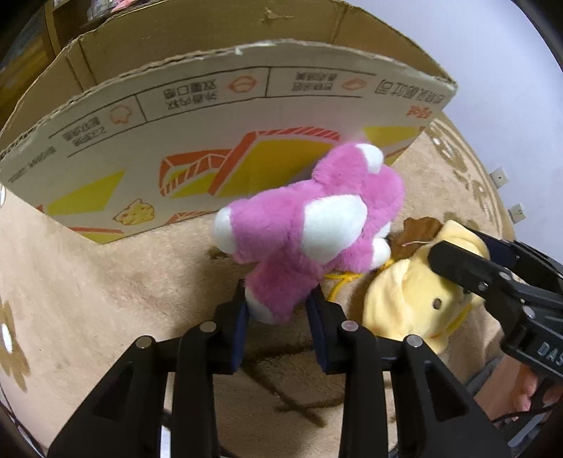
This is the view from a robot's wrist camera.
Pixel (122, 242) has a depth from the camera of 12.3 centimetres.
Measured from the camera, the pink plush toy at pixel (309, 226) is 9.4 centimetres away.
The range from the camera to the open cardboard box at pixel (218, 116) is 6.5 centimetres.
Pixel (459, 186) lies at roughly 20.1 centimetres from the camera.
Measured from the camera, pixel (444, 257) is 9.2 centimetres away.
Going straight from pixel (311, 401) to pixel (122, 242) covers 16.7 centimetres.
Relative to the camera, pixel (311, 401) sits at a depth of 10.8 centimetres.
